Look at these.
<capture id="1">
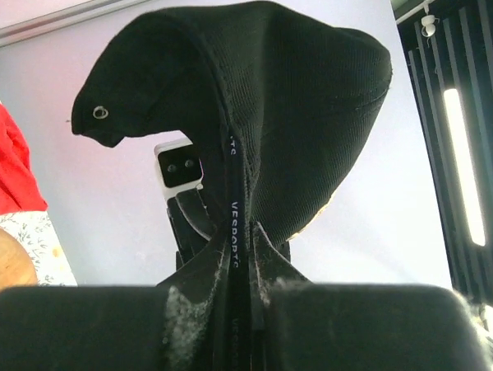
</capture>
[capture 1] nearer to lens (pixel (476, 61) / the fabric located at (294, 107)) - the fabric located at (294, 107)
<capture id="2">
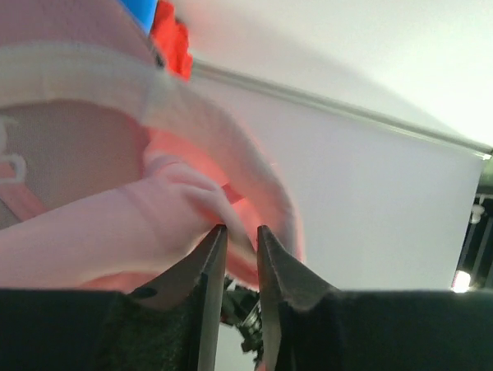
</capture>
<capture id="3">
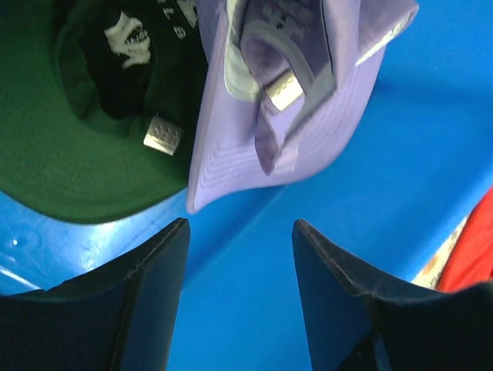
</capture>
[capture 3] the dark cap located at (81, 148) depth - 18.2 centimetres
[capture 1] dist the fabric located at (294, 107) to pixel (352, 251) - 79.2 centimetres
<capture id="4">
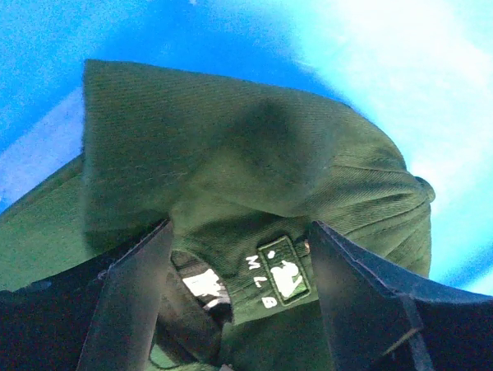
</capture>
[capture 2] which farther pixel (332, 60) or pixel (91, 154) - pixel (332, 60)
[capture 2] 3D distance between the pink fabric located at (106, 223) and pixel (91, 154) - 5.0 centimetres
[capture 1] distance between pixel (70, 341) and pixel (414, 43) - 278.4 centimetres
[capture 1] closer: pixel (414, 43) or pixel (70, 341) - pixel (70, 341)
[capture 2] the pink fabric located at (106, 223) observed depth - 13.6 centimetres
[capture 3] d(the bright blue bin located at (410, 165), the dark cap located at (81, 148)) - 23.4 centimetres
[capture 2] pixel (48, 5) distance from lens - 14.6 centimetres
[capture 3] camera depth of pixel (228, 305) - 24.2 centimetres
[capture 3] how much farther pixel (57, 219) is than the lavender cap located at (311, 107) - 6.1 centimetres
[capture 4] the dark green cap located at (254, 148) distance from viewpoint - 13.0 centimetres
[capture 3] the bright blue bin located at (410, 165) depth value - 25.1 centimetres
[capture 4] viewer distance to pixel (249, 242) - 14.6 centimetres
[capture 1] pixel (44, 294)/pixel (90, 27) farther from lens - pixel (90, 27)
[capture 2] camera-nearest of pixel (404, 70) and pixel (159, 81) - pixel (159, 81)
